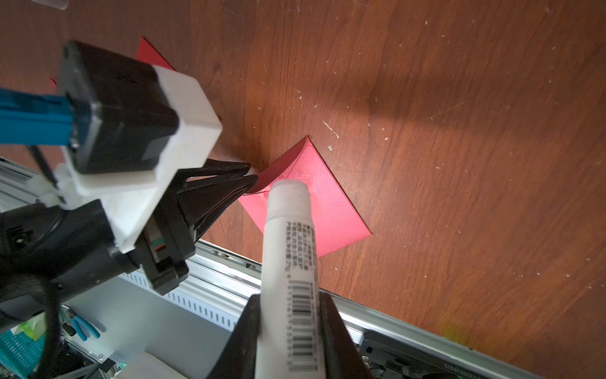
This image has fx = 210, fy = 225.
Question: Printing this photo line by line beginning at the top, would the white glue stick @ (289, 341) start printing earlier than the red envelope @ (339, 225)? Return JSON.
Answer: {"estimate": "no"}

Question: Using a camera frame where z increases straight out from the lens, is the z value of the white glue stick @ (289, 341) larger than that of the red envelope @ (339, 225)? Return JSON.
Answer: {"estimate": "no"}

